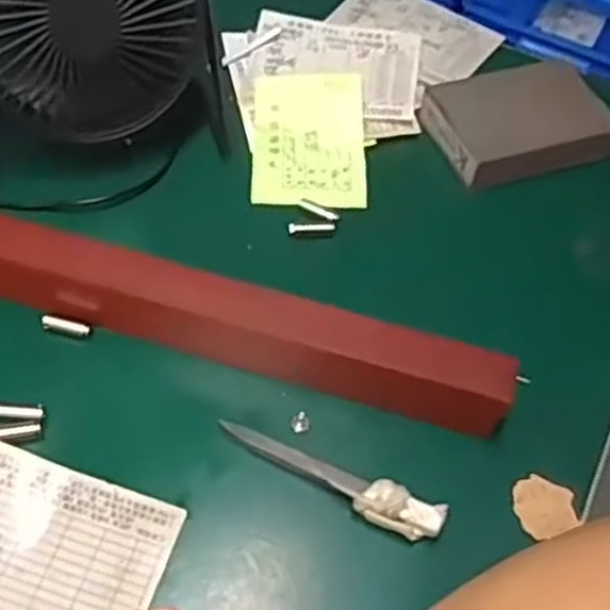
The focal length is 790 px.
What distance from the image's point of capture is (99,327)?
39.8 cm

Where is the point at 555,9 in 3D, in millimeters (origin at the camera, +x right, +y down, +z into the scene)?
(354, -420, 1187)

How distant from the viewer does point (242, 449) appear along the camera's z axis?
362 mm

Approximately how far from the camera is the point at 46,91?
1.387 ft

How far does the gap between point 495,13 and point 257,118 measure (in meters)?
0.859

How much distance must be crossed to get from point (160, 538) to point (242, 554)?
0.036 m

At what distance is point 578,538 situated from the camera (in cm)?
30.7

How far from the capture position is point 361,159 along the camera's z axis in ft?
1.577

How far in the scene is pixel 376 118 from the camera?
0.501 m

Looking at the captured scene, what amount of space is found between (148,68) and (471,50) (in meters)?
0.242

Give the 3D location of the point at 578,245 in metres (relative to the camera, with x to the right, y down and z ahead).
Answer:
(0.157, -0.034, 0.474)

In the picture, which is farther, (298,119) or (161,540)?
(298,119)

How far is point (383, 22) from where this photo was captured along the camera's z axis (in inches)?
22.21

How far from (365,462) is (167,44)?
0.245m

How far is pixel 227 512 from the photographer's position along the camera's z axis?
0.348 meters

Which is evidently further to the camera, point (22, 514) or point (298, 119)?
point (298, 119)

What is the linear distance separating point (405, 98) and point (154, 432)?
0.273m

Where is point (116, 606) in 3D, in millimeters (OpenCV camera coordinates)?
(-78, 125, 316)

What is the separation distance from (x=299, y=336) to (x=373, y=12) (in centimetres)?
30.3

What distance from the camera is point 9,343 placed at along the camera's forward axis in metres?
0.384
